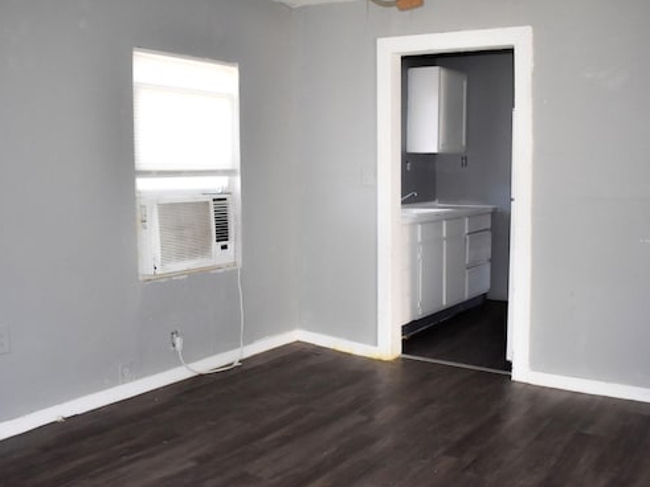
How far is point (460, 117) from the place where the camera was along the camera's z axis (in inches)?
232

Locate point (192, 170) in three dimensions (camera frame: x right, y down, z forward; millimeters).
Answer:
(-788, -438, 4127)

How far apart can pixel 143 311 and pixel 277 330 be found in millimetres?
1214

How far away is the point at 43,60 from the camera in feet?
10.7

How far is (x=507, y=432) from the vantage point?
10.9ft

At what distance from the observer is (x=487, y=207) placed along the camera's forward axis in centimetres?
616

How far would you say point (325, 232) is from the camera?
15.8ft

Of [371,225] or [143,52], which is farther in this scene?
[371,225]

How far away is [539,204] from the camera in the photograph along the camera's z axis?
3.98 m

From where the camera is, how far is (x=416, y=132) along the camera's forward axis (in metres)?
5.62

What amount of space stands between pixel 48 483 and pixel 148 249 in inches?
54.8

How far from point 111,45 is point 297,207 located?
5.86ft

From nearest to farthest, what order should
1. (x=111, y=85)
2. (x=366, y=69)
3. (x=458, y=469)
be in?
(x=458, y=469) → (x=111, y=85) → (x=366, y=69)

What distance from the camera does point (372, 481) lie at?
9.30 feet

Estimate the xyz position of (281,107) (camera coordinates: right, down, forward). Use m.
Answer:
(-0.30, -0.93, 4.74)

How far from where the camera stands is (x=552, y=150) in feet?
12.8

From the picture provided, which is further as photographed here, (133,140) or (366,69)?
(366,69)

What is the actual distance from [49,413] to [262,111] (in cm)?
227

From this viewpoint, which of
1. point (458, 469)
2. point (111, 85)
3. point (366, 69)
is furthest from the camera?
point (366, 69)

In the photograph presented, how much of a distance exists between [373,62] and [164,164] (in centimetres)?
152

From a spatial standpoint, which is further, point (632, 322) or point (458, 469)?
point (632, 322)

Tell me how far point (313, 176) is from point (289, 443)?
2132mm

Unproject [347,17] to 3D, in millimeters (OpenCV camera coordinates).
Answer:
(149, -1490, 4549)
